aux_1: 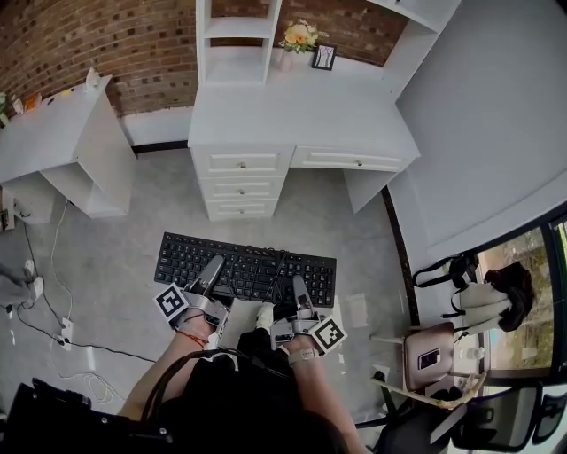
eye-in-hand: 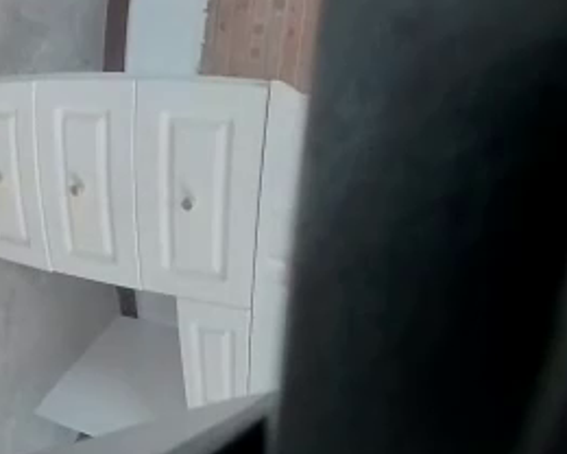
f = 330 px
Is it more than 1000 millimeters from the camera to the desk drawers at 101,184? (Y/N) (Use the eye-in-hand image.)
N
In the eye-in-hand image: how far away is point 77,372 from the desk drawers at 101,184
about 975 millimeters
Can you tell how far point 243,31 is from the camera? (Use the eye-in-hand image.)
about 986 millimeters
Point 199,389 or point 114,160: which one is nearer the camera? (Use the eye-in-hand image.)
point 114,160
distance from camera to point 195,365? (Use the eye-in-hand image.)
about 661 millimeters
